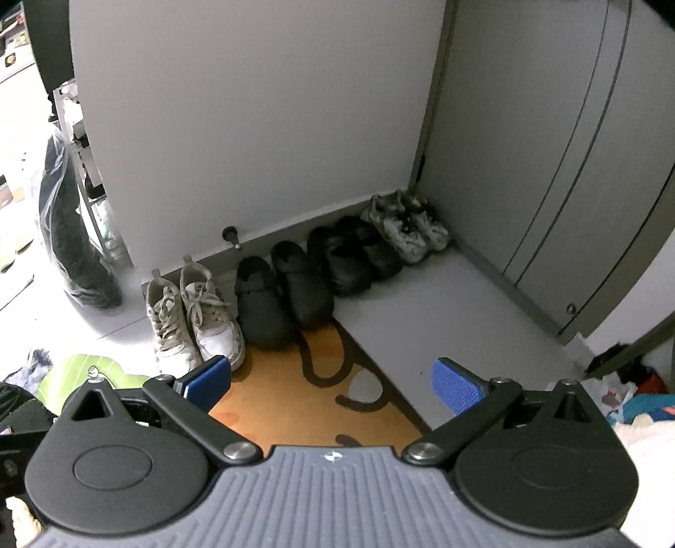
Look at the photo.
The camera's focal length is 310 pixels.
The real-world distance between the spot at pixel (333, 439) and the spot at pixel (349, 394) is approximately 11.2cm.
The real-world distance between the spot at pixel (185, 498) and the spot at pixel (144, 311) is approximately 82.8cm.
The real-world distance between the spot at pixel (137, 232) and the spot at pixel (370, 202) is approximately 69.3cm.
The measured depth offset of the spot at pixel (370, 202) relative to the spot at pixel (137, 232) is 39.3cm.
